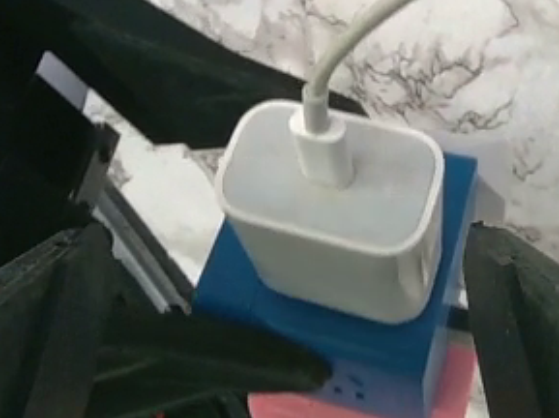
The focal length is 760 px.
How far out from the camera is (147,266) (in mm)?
589

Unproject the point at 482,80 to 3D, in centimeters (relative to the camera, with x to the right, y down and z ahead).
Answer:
(9.5, -6.0, 34.7)

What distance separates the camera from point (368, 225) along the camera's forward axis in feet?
0.476

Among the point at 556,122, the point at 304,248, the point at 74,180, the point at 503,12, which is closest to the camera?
the point at 304,248

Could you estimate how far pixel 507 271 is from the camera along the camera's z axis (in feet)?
0.387

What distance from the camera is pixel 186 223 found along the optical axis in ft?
1.801

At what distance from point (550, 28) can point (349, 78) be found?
127 mm

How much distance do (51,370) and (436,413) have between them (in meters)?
0.120

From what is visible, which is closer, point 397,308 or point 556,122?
point 397,308

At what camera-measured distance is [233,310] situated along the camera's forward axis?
0.181m

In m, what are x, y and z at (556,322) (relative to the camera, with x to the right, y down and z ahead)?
(0.035, 0.014, 0.094)

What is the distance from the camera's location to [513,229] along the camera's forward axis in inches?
13.09

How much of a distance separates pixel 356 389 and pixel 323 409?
3.2cm

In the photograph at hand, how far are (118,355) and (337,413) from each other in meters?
0.074

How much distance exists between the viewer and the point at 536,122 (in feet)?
1.062

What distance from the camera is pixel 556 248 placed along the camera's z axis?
31.6 centimetres

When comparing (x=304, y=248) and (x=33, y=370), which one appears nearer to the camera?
(x=33, y=370)

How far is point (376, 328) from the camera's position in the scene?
0.174 metres

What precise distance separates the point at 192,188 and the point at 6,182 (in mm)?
341

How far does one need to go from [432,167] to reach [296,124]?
2.8 centimetres

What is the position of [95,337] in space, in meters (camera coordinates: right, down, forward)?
(-0.035, 0.024, 0.147)

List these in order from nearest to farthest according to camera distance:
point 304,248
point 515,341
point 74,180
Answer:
point 515,341
point 304,248
point 74,180

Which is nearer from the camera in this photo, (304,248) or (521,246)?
(521,246)
